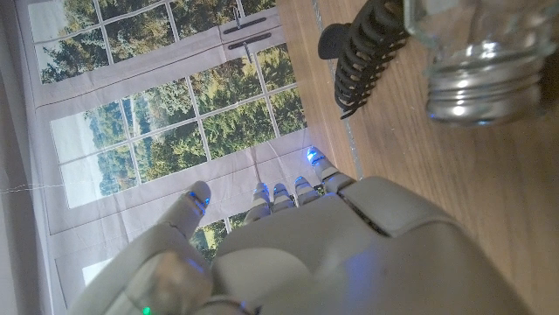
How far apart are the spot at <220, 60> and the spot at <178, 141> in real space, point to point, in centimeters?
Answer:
About 23.5 centimeters
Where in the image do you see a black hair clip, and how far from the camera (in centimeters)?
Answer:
<366, 48>, 13.8 centimeters
